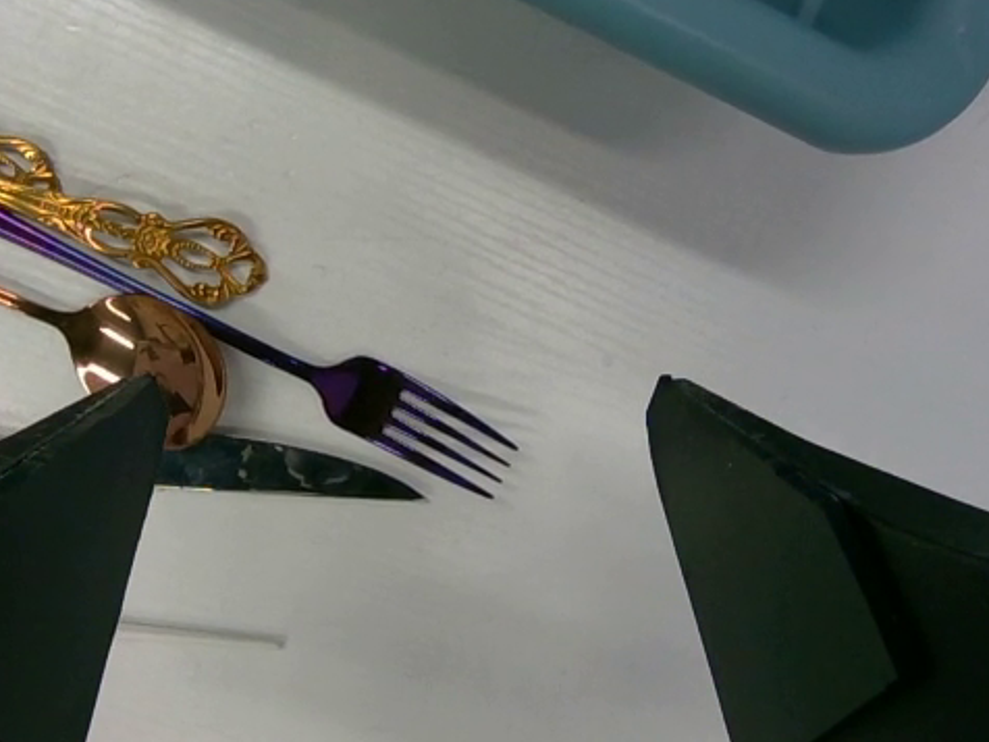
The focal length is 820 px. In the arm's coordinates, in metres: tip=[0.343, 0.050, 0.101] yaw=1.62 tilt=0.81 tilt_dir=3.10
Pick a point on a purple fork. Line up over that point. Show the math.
Purple fork: at (372, 400)
Where the gripper would land: (372, 334)
Error right in the picture ~ 0.000 m
Error up in the picture ~ -0.020 m
Picture right, in the arm's axes = (cos(yaw), sin(yaw)) = (cos(1.62), sin(1.62)) = (-0.049, 0.999)
Picture up, in the arm's axes = (-sin(yaw), cos(yaw)) = (-0.999, -0.049)
Move = error right * picture right + error up * picture up = 0.000 * (-0.049, 0.999) + (-0.020) * (-0.999, -0.049) = (0.020, 0.001) m
Target = tip + move = (0.343, 0.050) + (0.020, 0.001) = (0.363, 0.051) m
Length of the move = sqrt(0.020**2 + 0.001**2) = 0.02002 m
Lined up already (within 0.02 m)? 0.02002 >= 0.02, so no
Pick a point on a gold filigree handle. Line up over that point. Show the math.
Gold filigree handle: at (183, 252)
Where the gripper would land: (372, 334)
Error right in the picture ~ -0.055 m
Error up in the picture ~ 0.025 m
Picture right, in the arm's axes = (cos(yaw), sin(yaw)) = (cos(1.62), sin(1.62)) = (-0.049, 0.999)
Picture up, in the arm's axes = (-sin(yaw), cos(yaw)) = (-0.999, -0.049)
Move = error right * picture right + error up * picture up = -0.055 * (-0.049, 0.999) + 0.025 * (-0.999, -0.049) = (-0.022, -0.056) m
Target = tip + move = (0.343, 0.050) + (-0.022, -0.056) = (0.321, -0.006) m
Length of the move = sqrt((-0.022)**2 + (-0.056)**2) = 0.060 m
Lined up already (within 0.02 m)? 0.060 >= 0.02, so no
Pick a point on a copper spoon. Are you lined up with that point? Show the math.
Copper spoon: at (123, 335)
Where the gripper would land: (372, 334)
Error right in the picture ~ -0.070 m
Error up in the picture ~ 0.001 m
Picture right, in the arm's axes = (cos(yaw), sin(yaw)) = (cos(1.62), sin(1.62)) = (-0.049, 0.999)
Picture up, in the arm's axes = (-sin(yaw), cos(yaw)) = (-0.999, -0.049)
Move = error right * picture right + error up * picture up = -0.070 * (-0.049, 0.999) + 0.001 * (-0.999, -0.049) = (0.002, -0.070) m
Target = tip + move = (0.343, 0.050) + (0.002, -0.070) = (0.345, -0.020) m
Length of the move = sqrt(0.002**2 + (-0.070)**2) = 0.070 m
Lined up (within 0.02 m)? 0.070 >= 0.02, so no
